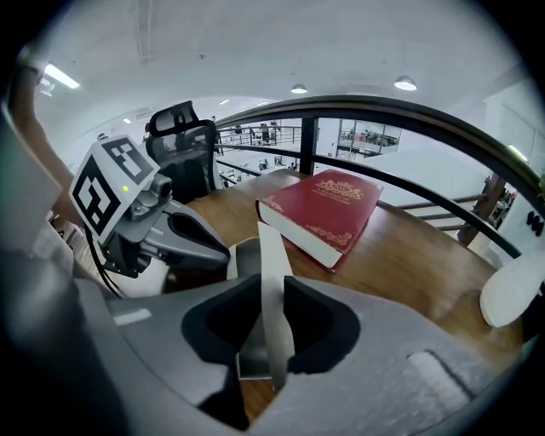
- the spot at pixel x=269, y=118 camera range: 551 millimetres
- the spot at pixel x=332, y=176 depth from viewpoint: 316 millimetres
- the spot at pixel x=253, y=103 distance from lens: 4093 millimetres
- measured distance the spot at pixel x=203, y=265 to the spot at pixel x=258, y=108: 746 millimetres
